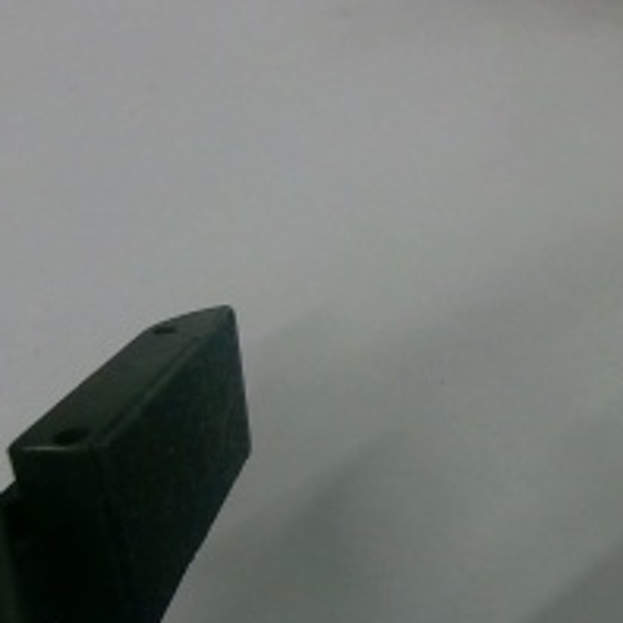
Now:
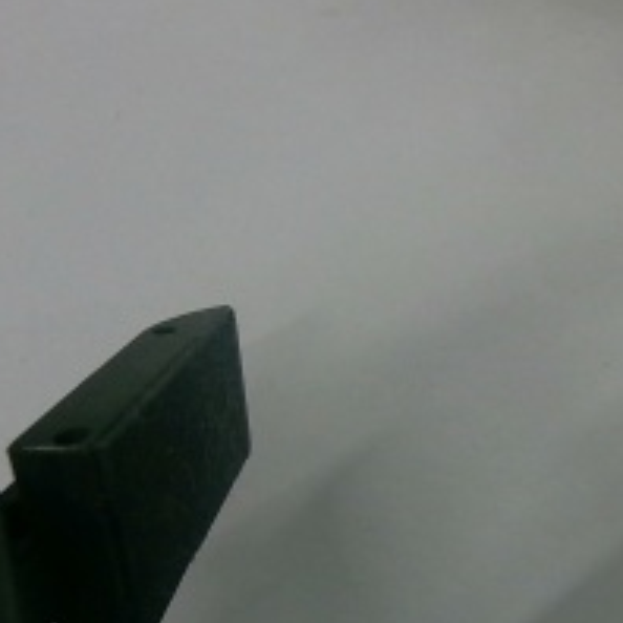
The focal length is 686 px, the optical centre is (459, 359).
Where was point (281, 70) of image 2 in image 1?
[293, 71]
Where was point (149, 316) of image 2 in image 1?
[153, 314]
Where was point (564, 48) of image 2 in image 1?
[573, 51]
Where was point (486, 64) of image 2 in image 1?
[495, 66]
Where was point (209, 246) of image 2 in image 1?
[220, 243]
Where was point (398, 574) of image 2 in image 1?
[402, 567]
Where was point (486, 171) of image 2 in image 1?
[494, 172]
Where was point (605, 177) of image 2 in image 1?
[612, 179]
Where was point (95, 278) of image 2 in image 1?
[109, 273]
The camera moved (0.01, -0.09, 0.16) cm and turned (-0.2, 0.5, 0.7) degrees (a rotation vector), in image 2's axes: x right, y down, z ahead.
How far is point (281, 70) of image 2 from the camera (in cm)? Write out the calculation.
In image 1: (293, 71)
Lens distortion: small
Corrected for the turn = (293, 71) rotated by (0.2, -0.5, -0.7) degrees = (283, 70)
Disparity in x = 283 - 281 = 2 px, too small to triangulate
Estimated depth ~ 16.5 cm
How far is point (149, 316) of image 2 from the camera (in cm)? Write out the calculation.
In image 1: (153, 314)
Lens distortion: small
Corrected for the turn = (153, 314) rotated by (0.2, -0.5, -0.7) degrees = (145, 315)
Disparity in x = 145 - 149 = -4 px, too small to triangulate
Estimated depth ~ 13.3 cm
